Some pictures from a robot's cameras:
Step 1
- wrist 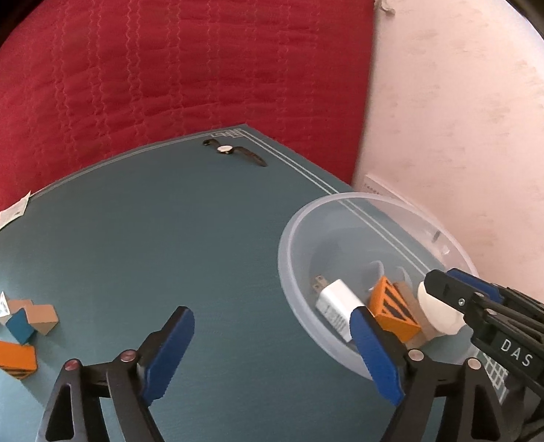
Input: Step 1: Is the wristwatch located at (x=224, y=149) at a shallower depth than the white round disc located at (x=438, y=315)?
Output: nope
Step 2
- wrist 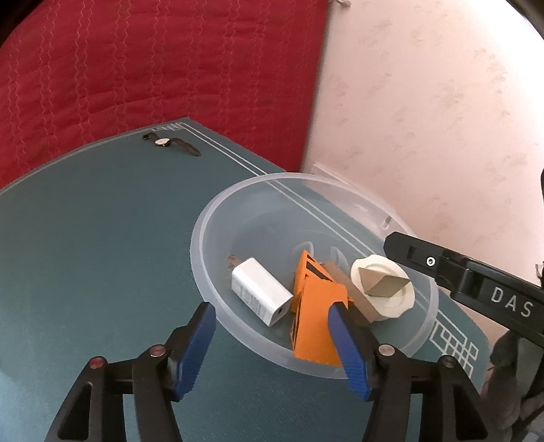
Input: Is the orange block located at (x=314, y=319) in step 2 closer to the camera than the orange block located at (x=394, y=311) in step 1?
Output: yep
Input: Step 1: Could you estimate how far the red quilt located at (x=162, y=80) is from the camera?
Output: 433 millimetres
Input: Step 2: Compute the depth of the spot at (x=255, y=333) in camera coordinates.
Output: 113 millimetres
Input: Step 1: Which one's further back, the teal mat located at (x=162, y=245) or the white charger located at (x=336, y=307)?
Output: the teal mat
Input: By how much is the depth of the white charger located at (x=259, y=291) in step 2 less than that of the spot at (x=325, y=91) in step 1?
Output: 510 millimetres
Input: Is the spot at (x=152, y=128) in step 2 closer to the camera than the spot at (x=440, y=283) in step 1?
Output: nope
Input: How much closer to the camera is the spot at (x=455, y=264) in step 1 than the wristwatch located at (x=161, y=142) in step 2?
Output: 182 millimetres
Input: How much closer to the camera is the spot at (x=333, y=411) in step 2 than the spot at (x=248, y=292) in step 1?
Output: 86 millimetres
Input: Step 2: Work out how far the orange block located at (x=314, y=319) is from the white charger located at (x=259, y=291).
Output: 44 millimetres
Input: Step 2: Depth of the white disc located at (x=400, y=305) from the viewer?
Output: 155 millimetres
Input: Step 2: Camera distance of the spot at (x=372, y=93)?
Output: 634 millimetres
